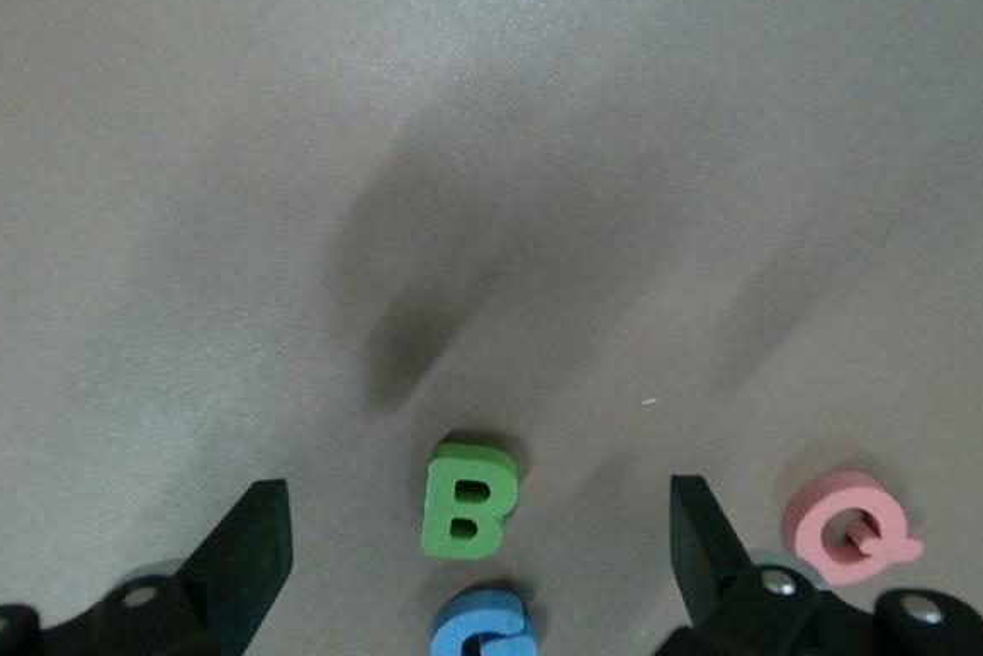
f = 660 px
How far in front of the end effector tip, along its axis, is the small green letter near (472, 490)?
0.021 meters.
